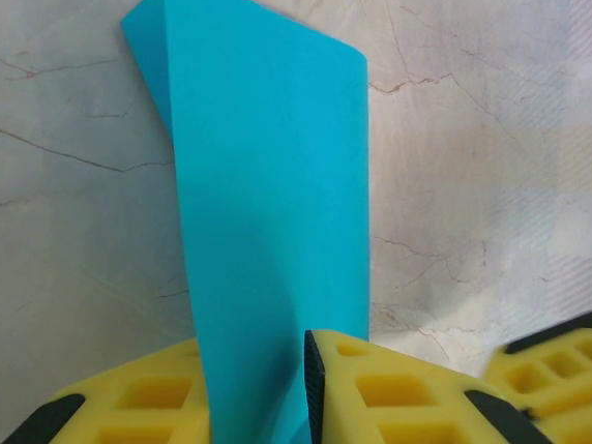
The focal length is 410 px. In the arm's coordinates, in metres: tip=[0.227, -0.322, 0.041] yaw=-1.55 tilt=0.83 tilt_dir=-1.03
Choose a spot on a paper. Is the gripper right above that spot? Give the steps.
Paper: at (306, 215)
Where the gripper would land: (272, 350)
Gap right in the picture ≈ 0.017 m
Gap up in the picture ≈ 0.030 m
Picture right, in the arm's axes = (cos(yaw), sin(yaw)) = (cos(-1.55), sin(-1.55)) = (0.021, -1.000)
Picture up, in the arm's axes = (-sin(yaw), cos(yaw)) = (1.000, 0.021)
Move = gap right × picture right + gap up × picture up = 0.017 × (0.021, -1.000) + 0.030 × (1.000, 0.021) = (0.030, -0.016) m
Goal = tip + move = (0.227, -0.322) + (0.030, -0.016) = (0.257, -0.338) m
Distance to move = √(0.030² + (-0.016)²) = 0.034 m
Lined up (within 0.02 m)? 0.034 ≥ 0.02, so no
